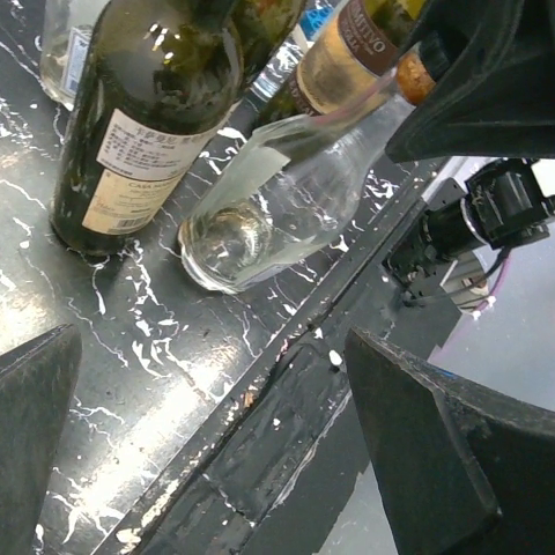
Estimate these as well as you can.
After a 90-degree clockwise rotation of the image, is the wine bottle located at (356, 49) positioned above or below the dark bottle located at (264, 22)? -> below
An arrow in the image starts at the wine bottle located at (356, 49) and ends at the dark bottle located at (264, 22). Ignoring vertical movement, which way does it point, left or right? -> left
